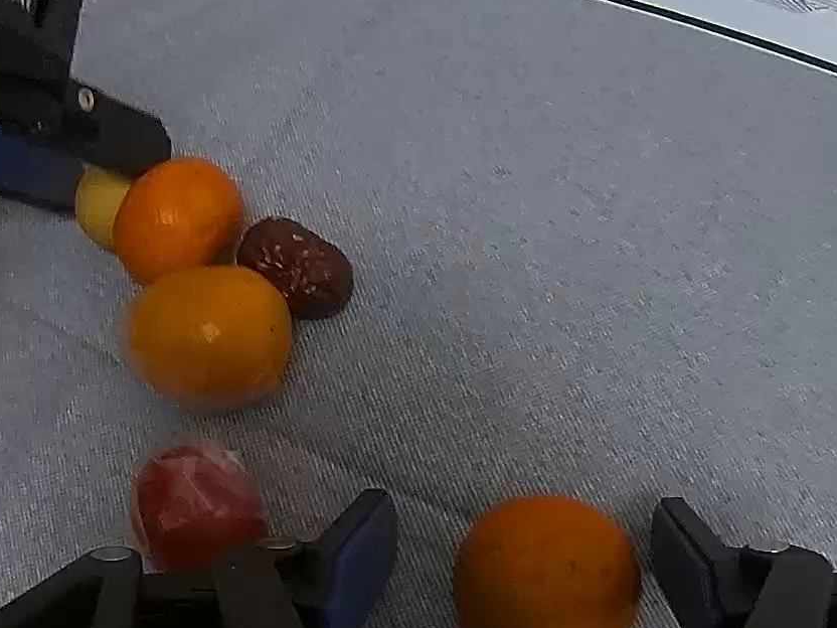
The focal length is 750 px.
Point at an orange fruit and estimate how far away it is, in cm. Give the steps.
Position in the image: (546, 574)
Edges: (454, 586), (639, 586)
Size in pixels = 639 - 454 = 185 px
True size ≈ 3.7 cm
Distance from the camera = focal length × true size / size in pixels = 750 × 3.7 / 185 = 15.0 cm
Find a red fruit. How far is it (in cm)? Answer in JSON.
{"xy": [194, 501], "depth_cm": 14.3}
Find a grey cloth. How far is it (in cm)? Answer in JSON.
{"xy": [647, 256], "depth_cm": 21.1}
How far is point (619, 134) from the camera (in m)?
0.237
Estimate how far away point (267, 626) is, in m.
0.075
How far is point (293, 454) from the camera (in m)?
0.176
